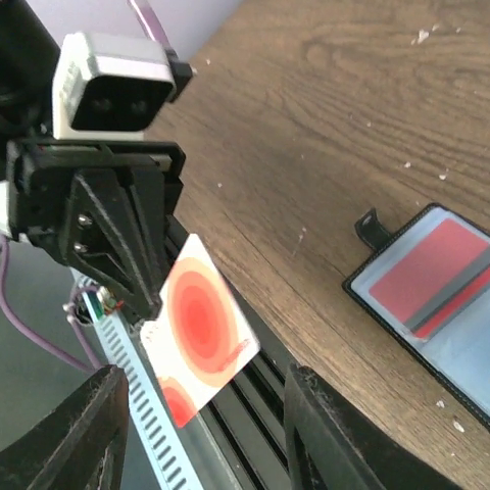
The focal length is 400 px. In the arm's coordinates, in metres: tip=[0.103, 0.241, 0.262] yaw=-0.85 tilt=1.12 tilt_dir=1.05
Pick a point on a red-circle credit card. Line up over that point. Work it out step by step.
Red-circle credit card: at (202, 327)
Going straight down, the gripper lands at: (410, 466)
Offset right in the image ≈ -0.031 m
Offset up in the image ≈ 0.038 m
Image right, in the arm's axes = (cos(yaw), sin(yaw)) = (cos(-0.85), sin(-0.85)) = (0.660, -0.751)
Image up, in the arm's axes = (-sin(yaw), cos(yaw)) = (0.751, 0.660)
Move = offset right × image right + offset up × image up = -0.031 × (0.660, -0.751) + 0.038 × (0.751, 0.660) = (0.008, 0.048) m
New position = tip + move = (0.103, 0.241) + (0.008, 0.048) = (0.111, 0.289) m
Distance to move = √(0.008² + 0.048²) = 0.049 m
Lined up already (within 0.02 m)? 0.049 ≥ 0.02, so no
